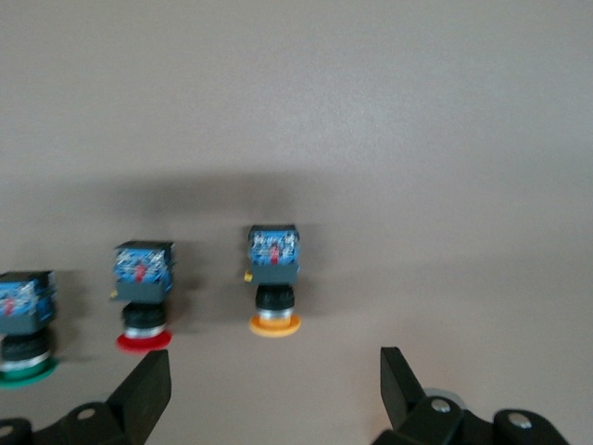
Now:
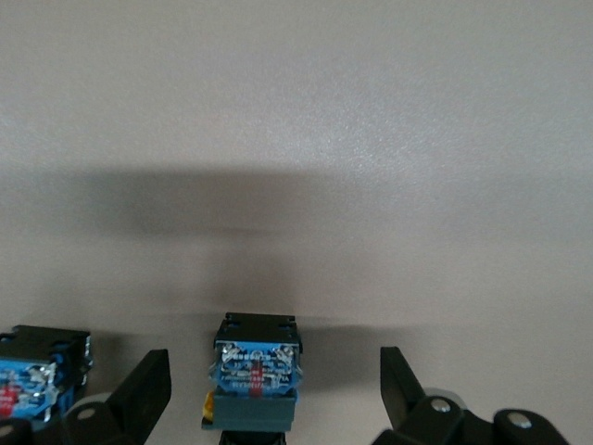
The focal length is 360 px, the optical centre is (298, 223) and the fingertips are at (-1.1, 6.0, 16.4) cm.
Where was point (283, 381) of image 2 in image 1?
[289, 254]
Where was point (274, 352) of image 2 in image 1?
[283, 238]
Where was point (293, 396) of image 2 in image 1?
[295, 263]
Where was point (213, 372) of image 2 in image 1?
[249, 252]
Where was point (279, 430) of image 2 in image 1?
[290, 282]
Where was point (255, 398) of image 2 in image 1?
[274, 265]
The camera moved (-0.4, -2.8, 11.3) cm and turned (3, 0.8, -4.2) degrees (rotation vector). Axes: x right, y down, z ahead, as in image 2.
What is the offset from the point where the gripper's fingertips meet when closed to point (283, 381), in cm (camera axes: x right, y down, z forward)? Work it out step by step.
In image 1: (289, 254)
Lens distortion: small
Corrected for the turn = (289, 254) rotated by (-3, -0.8, 4.2) degrees = (281, 272)
Parallax in y = 272 − 381 = -109 px
Pixels from centre = 272 − 223 = 49 px
Depth = (focal length × move down − pixels from centre × move ahead) / parallax = (360 × (-2.8) − 49 × 11.3) / (-109) = (-1008 − 553.7) / (-109) = -1561.7 / (-109) = 14.3 cm
Right of the camera = (x − centre x) × depth / focal length = (283 − 298) × 14.3 / 360 = -0.6 cm
Down from the camera = (y − centre y) × depth / focal length = (381 − 223) × 14.3 / 360 = 6.3 cm
From the fingertips = (right, down, depth) − fingertips = (-0.6, 6.3, 14.3) − (-1.1, 6.0, 16.4) = (0.5, 0.3, -2.1) cm
Would closing now pinch that exact spot? yes
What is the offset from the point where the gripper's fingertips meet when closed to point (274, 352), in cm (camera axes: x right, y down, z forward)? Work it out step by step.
In image 1: (283, 238)
Lens distortion: small
Corrected for the turn = (283, 238) rotated by (-3, -0.8, 4.2) degrees = (276, 256)
Parallax in y = 256 − 352 = -96 px
Pixels from centre = 256 − 223 = 33 px
Depth = (focal length × move down − pixels from centre × move ahead) / parallax = (360 × (-2.8) − 33 × 11.3) / (-96) = (-1008 − 372.9) / (-96) = -1380.9 / (-96) = 14.4 cm
Right of the camera = (x − centre x) × depth / focal length = (274 − 298) × 14.4 / 360 = -1.0 cm
Down from the camera = (y − centre y) × depth / focal length = (352 − 223) × 14.4 / 360 = 5.2 cm
From the fingertips = (right, down, depth) − fingertips = (-1.0, 5.2, 14.4) − (-1.1, 6.0, 16.4) = (0.1, -0.8, -2.0) cm
Would closing now pinch that exact spot? maybe
